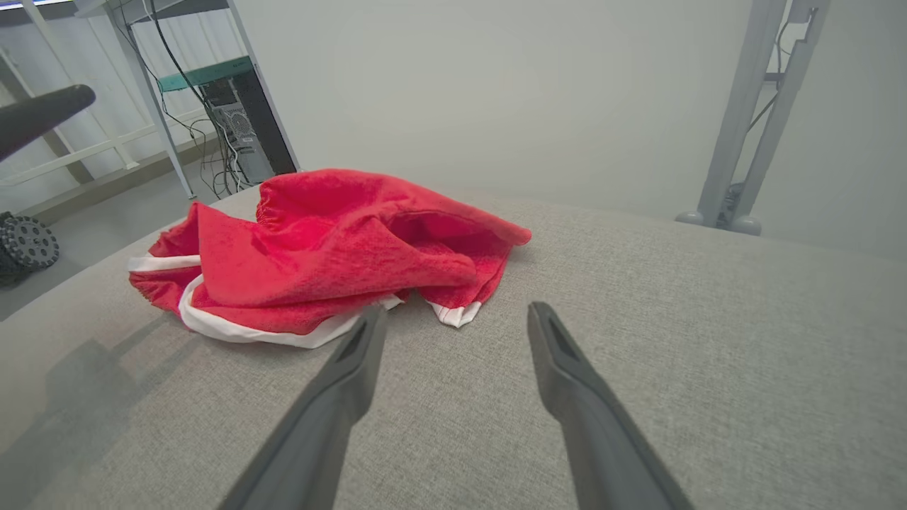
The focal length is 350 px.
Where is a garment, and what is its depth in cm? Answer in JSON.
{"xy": [357, 238], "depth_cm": 20.4}
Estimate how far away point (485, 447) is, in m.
0.160
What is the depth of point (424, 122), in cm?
69.0
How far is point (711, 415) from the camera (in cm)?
15.5
